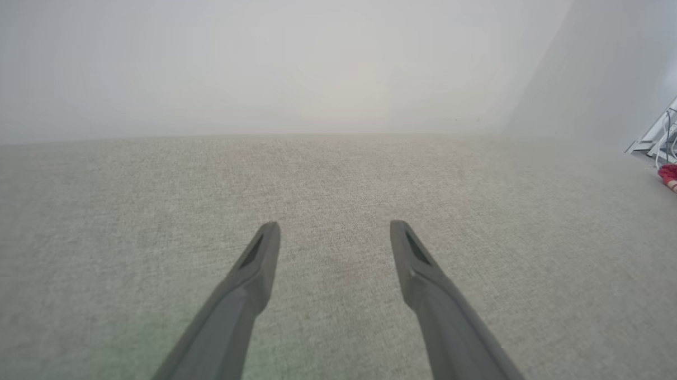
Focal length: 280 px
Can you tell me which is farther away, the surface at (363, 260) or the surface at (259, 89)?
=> the surface at (259, 89)
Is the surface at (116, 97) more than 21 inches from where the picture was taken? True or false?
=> false
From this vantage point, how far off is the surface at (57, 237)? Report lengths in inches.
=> ~6.1 inches
